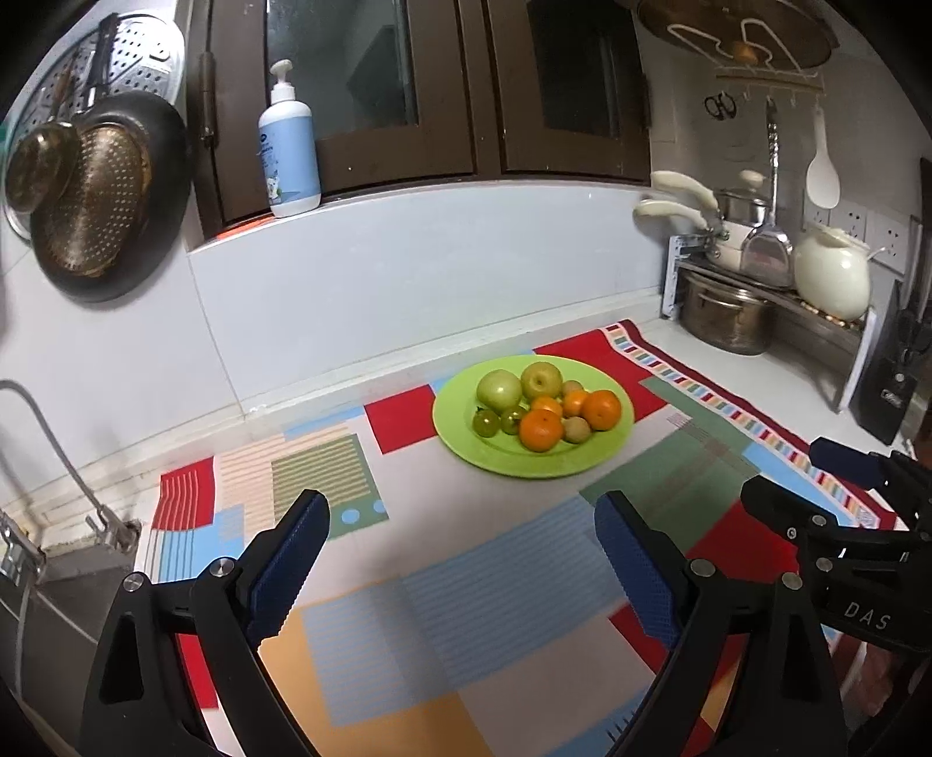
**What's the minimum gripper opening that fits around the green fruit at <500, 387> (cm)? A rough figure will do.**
5 centimeters

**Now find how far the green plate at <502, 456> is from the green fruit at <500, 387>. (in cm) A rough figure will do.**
8 centimeters

